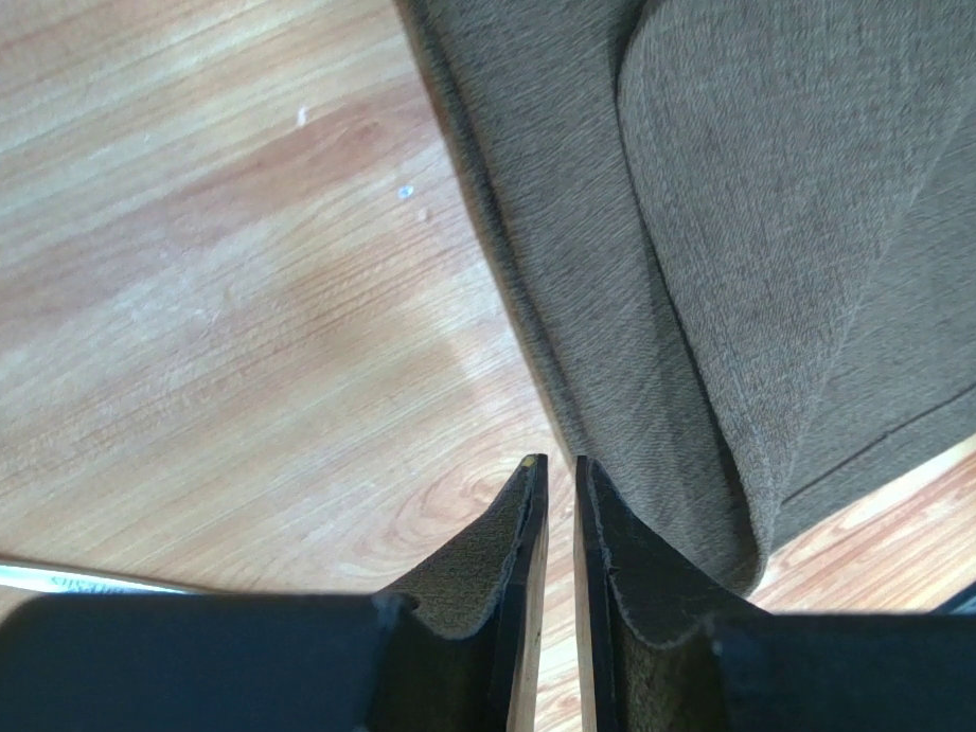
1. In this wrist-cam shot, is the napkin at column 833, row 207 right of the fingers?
yes
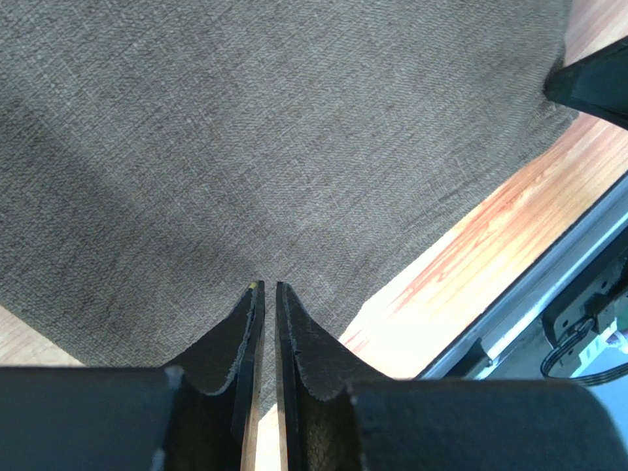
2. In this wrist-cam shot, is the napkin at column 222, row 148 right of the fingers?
no
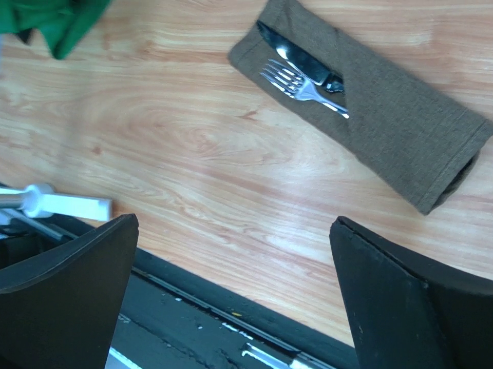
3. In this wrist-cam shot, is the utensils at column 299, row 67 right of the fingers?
yes
